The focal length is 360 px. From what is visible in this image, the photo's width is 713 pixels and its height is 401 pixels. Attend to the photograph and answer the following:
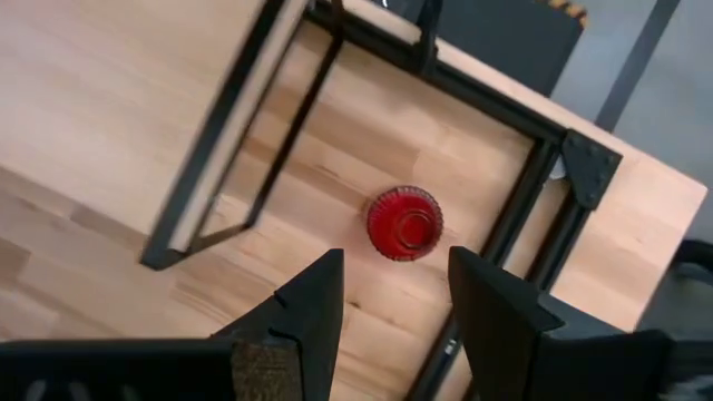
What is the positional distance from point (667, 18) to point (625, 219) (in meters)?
1.332

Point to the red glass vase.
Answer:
(406, 223)

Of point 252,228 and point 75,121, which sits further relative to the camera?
point 252,228

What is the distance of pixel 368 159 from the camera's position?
0.357m

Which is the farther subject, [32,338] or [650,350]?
[32,338]

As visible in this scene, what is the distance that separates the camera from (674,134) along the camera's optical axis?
49.86 inches

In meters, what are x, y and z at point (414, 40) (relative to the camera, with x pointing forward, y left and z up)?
(0.334, -0.048, 0.150)

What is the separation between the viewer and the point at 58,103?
0.656 feet

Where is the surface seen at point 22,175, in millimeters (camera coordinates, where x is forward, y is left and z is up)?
(201, 193, 14)

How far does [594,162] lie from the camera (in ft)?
1.126

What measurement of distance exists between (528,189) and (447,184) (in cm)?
7.9

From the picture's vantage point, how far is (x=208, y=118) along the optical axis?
0.197 metres

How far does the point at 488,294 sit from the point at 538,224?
328mm

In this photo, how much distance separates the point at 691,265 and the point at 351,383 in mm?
1535

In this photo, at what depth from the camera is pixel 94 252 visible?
348mm

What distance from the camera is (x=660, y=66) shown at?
1244mm

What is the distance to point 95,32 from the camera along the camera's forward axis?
199 mm

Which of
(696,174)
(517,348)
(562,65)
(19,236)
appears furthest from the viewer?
(696,174)
